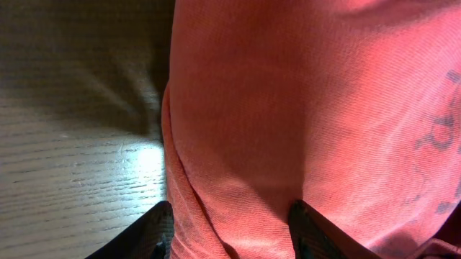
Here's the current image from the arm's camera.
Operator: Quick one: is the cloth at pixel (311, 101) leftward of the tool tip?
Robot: no
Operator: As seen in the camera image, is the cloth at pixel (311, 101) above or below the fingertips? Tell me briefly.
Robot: In the camera image, the cloth at pixel (311, 101) is above the fingertips.
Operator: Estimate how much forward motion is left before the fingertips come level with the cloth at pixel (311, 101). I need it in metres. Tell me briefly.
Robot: 0.008 m forward.
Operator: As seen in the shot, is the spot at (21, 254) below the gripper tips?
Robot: Yes.
